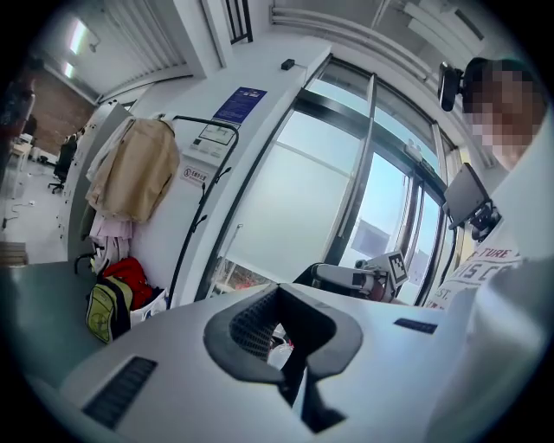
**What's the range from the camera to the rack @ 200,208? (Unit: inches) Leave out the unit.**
31

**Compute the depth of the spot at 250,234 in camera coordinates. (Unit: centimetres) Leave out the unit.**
149

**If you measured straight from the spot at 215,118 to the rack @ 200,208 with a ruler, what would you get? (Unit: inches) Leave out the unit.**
43

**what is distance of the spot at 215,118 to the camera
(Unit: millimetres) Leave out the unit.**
1123

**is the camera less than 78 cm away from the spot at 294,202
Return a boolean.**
False

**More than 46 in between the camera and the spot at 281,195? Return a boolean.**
True

